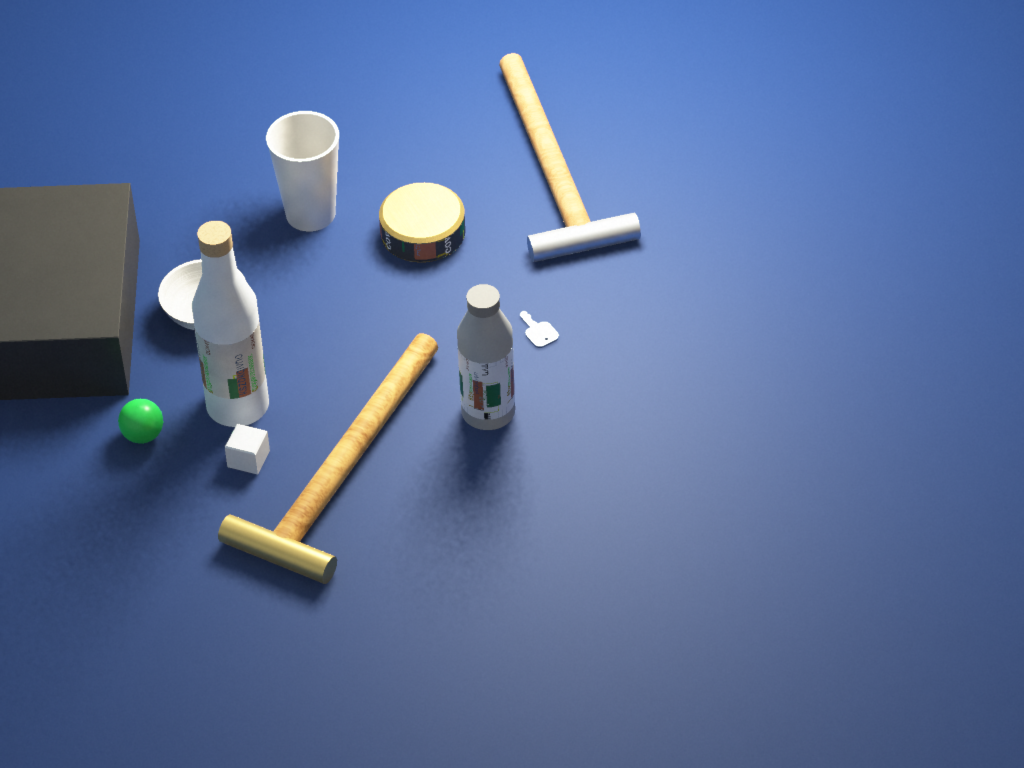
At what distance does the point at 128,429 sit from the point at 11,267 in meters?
0.21

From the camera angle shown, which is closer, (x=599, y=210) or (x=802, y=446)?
(x=802, y=446)

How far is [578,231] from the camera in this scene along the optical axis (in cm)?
306.9

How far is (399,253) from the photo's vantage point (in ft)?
10.09

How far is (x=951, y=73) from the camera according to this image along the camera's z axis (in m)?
3.25

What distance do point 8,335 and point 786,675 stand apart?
79.7cm

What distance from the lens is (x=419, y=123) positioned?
3.22 meters

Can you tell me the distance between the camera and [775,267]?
3066 millimetres

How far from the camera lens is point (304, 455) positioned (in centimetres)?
291.8

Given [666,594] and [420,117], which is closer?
[666,594]

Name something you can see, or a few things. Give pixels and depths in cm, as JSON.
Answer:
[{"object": "cup", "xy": [306, 167], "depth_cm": 303.6}, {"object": "bottle", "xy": [228, 333], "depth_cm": 284.8}]

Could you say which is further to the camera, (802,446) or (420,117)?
(420,117)

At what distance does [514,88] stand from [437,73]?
0.10 metres

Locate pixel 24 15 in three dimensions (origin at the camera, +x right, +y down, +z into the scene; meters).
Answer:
(-0.525, -0.397, 3.345)

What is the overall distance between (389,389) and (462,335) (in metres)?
0.12

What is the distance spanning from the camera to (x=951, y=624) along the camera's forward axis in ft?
9.07

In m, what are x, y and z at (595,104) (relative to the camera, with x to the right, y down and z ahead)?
(0.087, -0.290, 3.229)

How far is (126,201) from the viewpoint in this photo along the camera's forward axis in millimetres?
3033
